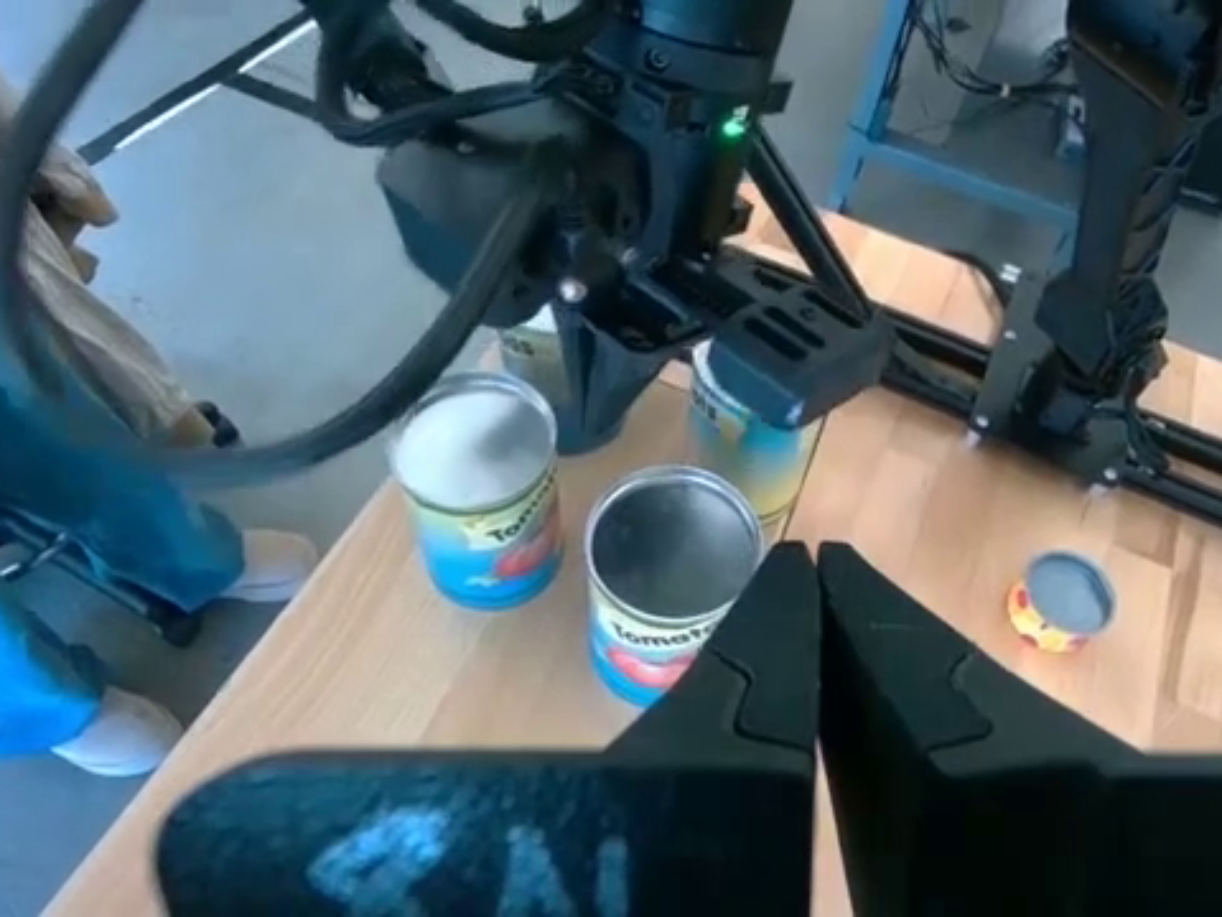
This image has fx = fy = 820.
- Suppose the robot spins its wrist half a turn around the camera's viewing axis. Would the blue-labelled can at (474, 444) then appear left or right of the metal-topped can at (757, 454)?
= right
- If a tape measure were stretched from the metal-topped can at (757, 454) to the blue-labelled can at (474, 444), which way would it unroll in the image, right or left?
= left
